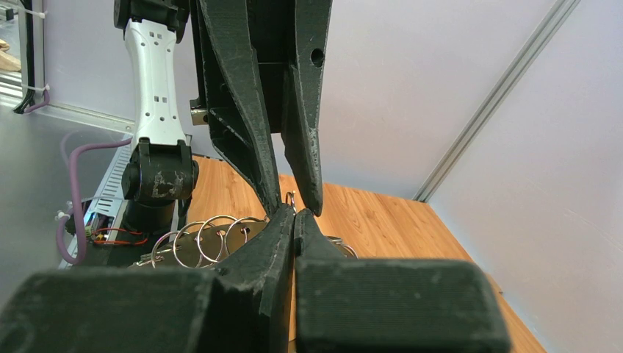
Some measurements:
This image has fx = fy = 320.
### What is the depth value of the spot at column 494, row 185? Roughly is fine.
It's about 82 centimetres away.

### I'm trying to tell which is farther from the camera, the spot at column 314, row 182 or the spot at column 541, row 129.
The spot at column 541, row 129.

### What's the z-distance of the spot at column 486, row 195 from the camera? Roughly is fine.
83 centimetres or so.

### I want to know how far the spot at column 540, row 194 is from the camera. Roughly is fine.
71 centimetres.

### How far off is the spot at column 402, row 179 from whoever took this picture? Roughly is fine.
That's 96 centimetres.

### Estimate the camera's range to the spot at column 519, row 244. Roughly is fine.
Depth: 73 centimetres.

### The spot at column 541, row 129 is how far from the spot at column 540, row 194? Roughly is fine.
I get 15 centimetres.

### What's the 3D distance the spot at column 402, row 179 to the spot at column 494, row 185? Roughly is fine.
Roughly 24 centimetres in a straight line.

